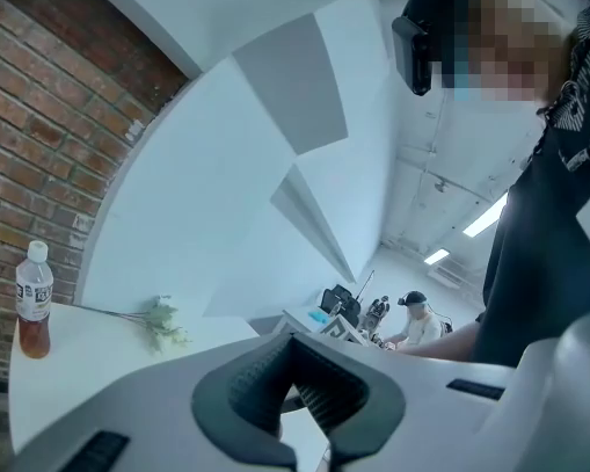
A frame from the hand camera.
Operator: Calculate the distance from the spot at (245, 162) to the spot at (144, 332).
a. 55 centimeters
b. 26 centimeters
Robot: a. 55 centimeters
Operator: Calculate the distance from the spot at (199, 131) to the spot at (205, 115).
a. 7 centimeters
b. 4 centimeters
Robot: b. 4 centimeters
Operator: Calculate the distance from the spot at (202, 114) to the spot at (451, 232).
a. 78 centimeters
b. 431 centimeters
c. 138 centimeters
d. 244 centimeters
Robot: b. 431 centimeters
